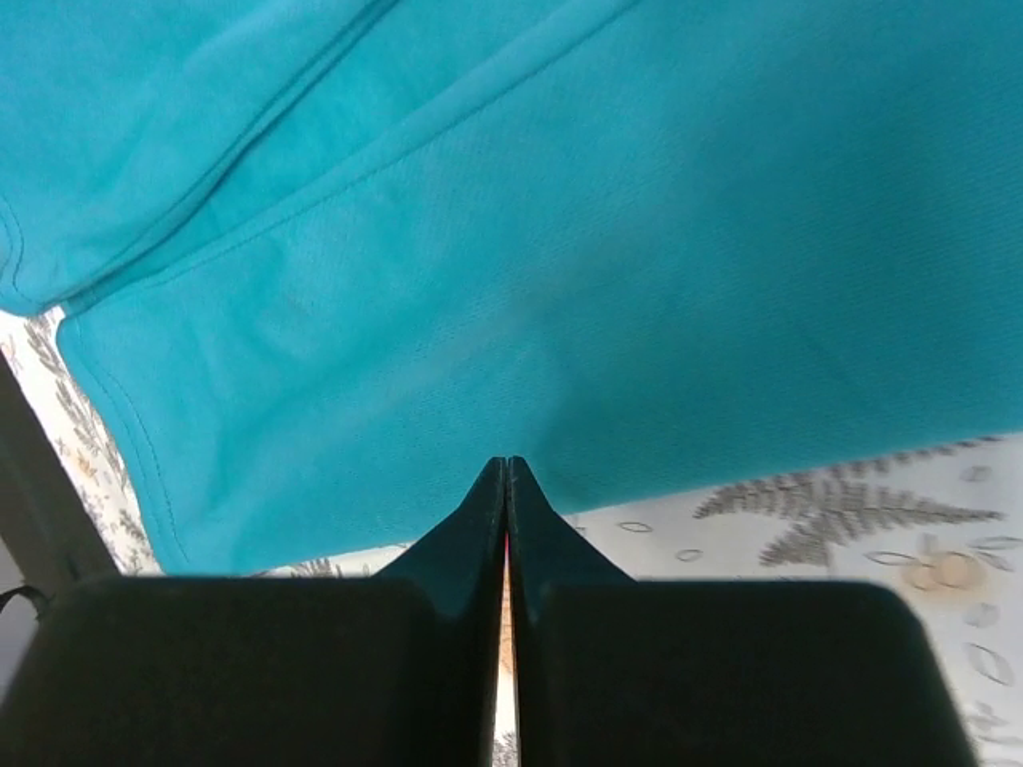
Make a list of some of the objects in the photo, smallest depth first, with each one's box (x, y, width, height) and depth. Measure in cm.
teal cloth: [0, 0, 1023, 572], 13.1 cm
teal cloth: [0, 0, 393, 315], 19.0 cm

